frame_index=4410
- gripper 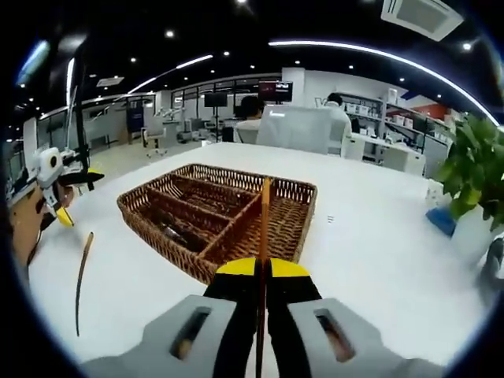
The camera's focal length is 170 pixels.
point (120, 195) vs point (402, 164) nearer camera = point (120, 195)
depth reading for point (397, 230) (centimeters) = 26.1
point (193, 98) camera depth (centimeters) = 493.1
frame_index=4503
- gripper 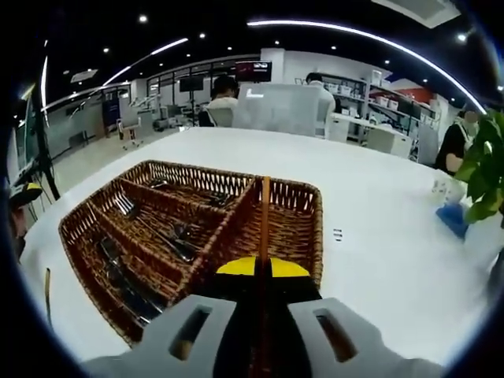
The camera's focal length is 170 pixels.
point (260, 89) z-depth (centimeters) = 82.3
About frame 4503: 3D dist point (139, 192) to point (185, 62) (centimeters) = 586.0
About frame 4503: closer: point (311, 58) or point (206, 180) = point (206, 180)
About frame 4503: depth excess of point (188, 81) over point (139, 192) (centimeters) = 284.7
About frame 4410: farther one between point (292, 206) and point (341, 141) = point (341, 141)
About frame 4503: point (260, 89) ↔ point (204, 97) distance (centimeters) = 454.3
